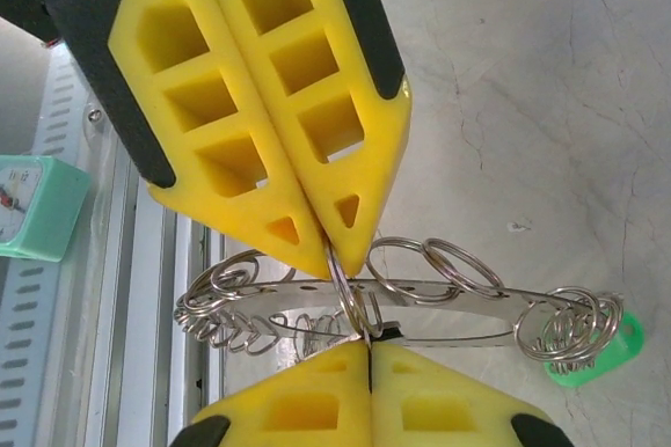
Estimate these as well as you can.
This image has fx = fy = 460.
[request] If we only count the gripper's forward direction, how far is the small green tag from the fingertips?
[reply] ~8.1 cm
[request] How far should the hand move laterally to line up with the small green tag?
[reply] Right 11.3 cm
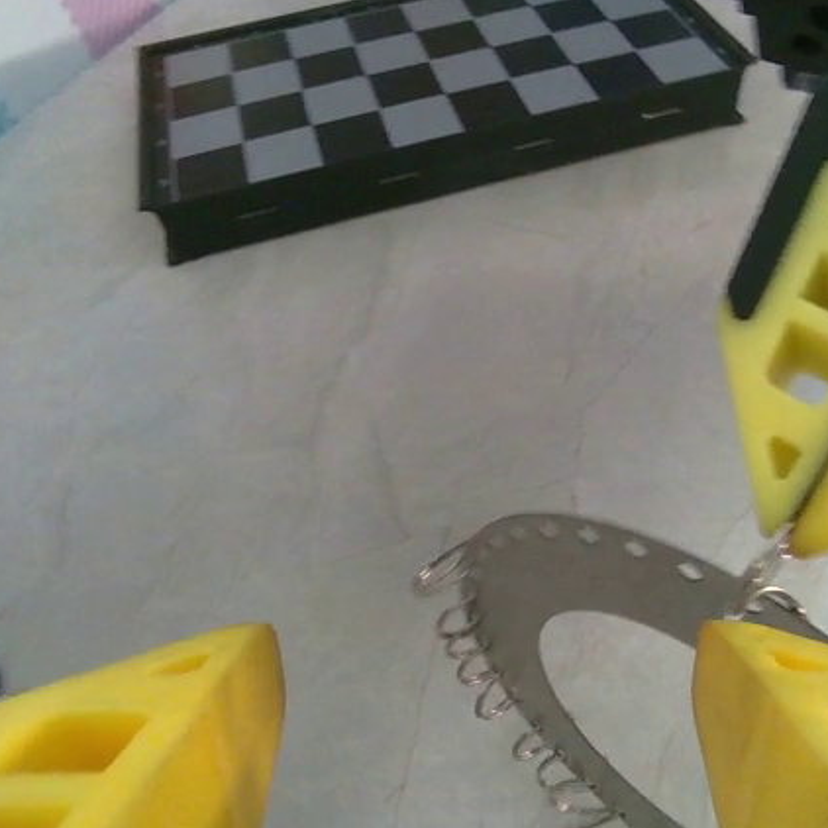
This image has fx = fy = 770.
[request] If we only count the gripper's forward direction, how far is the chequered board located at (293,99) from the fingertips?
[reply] ~41.7 cm
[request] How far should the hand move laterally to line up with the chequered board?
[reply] Left 11.2 cm
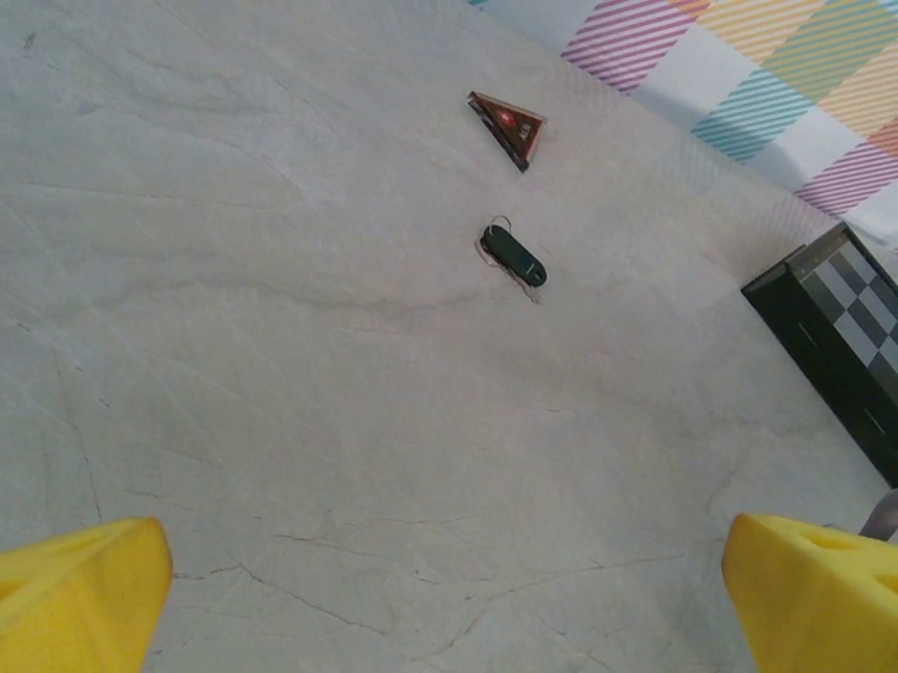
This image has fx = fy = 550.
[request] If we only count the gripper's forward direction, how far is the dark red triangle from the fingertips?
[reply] ~35.8 cm
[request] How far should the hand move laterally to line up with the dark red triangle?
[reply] Right 5.2 cm
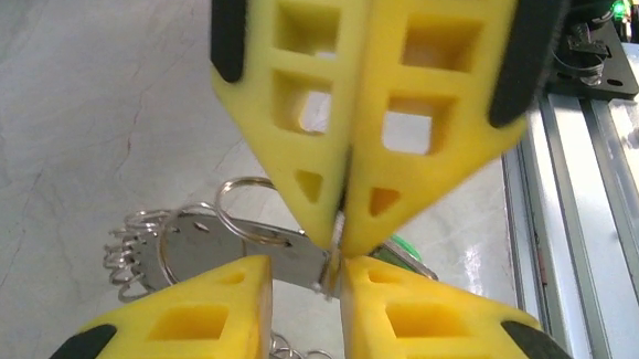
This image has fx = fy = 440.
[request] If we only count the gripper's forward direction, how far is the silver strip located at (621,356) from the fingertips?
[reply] ~6.5 cm
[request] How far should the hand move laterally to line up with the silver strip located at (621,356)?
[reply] Right 15.1 cm
